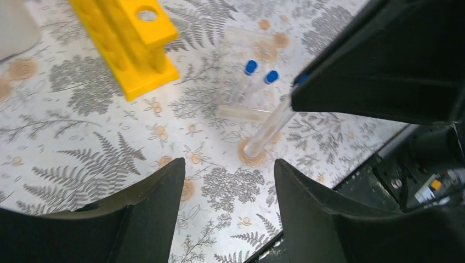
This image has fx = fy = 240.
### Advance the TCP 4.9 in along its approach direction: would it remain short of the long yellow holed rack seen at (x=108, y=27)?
Yes.

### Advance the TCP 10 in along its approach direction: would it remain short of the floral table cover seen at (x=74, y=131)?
No.

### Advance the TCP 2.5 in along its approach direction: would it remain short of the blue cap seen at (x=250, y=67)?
Yes.

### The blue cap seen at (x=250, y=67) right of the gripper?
Yes.

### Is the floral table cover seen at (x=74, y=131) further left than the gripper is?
Yes.

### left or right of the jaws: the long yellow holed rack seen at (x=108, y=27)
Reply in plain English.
Confirmed: left.

